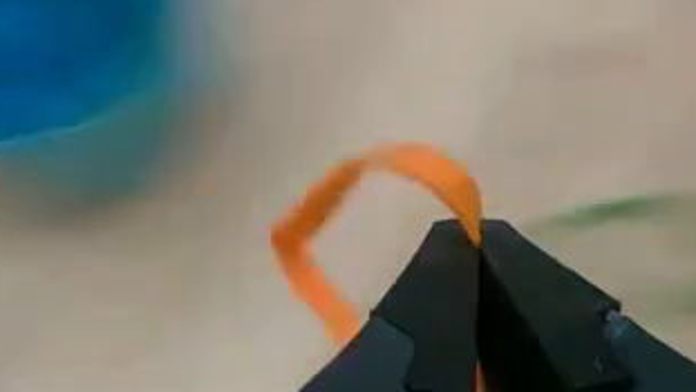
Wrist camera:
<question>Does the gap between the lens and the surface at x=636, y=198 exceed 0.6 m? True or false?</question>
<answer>false</answer>
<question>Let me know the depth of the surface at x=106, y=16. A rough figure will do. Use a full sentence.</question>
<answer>Judging by eye, the surface at x=106, y=16 is 0.30 m from the camera.</answer>
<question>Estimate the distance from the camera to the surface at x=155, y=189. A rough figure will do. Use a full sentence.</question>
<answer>The surface at x=155, y=189 sits 0.28 m from the camera.</answer>
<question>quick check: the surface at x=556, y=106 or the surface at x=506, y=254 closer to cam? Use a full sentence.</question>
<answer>In this photo, of the surface at x=556, y=106 and the surface at x=506, y=254, the one closer to the camera is the surface at x=506, y=254.</answer>
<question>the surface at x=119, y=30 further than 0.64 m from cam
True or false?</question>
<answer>false</answer>
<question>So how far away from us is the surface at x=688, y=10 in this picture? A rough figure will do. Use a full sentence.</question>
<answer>The surface at x=688, y=10 is at a depth of 0.31 m.</answer>
